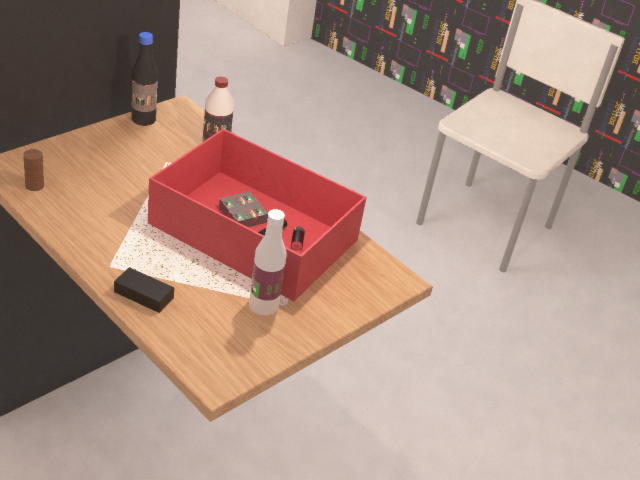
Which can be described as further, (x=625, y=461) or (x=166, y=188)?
(x=625, y=461)

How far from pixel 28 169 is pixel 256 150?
1.623 feet

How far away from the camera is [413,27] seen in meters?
4.45

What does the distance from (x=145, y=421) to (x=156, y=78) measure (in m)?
1.08

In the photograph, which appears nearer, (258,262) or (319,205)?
(258,262)

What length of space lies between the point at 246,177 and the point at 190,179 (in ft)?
0.45

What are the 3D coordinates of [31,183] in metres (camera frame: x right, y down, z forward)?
(-0.628, -0.123, 2.104)

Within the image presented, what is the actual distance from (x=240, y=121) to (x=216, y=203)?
2.06 meters

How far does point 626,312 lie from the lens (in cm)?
355.0

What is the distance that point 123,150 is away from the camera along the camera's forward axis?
7.484ft

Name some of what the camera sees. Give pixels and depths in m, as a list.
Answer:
- cylinder (33, 169): 2.081 m
- box (144, 289): 1.882 m

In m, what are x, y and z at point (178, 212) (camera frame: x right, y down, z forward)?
(-0.295, -0.057, 2.014)

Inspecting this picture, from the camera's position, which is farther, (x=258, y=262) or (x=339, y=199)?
(x=339, y=199)

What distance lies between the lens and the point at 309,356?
1.85m

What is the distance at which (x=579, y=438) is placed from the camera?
304.3cm

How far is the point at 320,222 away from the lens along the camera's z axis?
2.17 meters

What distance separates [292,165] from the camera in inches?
83.86

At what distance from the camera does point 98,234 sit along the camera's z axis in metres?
2.04
